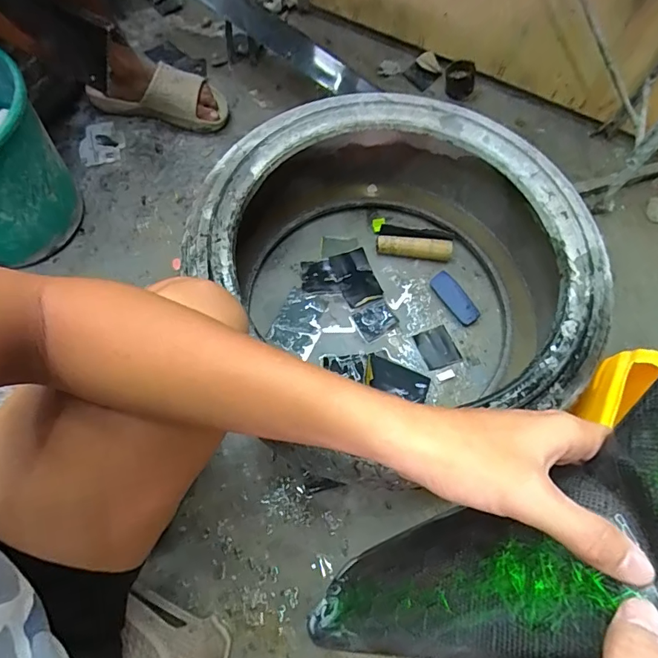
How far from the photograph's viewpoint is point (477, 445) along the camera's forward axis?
219mm

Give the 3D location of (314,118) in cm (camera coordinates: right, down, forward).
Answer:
(-2.2, -32.3, 69.0)

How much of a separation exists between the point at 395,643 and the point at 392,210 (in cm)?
75.7

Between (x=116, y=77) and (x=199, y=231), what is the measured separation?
498 millimetres

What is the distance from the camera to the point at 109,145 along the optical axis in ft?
2.995

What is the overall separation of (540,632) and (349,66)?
1.152m

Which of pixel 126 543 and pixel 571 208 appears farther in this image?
pixel 571 208

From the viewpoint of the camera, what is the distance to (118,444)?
31.4cm

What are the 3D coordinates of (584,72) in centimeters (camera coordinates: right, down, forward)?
(55.8, -55.9, 98.2)

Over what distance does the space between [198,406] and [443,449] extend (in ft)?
0.436

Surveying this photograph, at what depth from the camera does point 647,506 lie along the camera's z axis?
20.9 centimetres

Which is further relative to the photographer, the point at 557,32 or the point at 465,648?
the point at 557,32

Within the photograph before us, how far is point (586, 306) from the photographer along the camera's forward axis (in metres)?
0.589

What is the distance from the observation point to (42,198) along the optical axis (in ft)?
2.330

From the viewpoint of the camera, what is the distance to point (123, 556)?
1.178ft

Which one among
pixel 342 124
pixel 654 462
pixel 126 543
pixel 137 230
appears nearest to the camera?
pixel 654 462

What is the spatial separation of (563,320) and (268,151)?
47.5cm

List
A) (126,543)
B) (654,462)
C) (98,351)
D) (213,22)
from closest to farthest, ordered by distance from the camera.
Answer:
(654,462) < (98,351) < (126,543) < (213,22)

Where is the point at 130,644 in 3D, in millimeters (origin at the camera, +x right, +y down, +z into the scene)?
(-204, 326, 464)

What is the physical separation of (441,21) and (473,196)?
484 millimetres

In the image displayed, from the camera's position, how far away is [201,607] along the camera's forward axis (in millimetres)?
624

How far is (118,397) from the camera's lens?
26.1cm
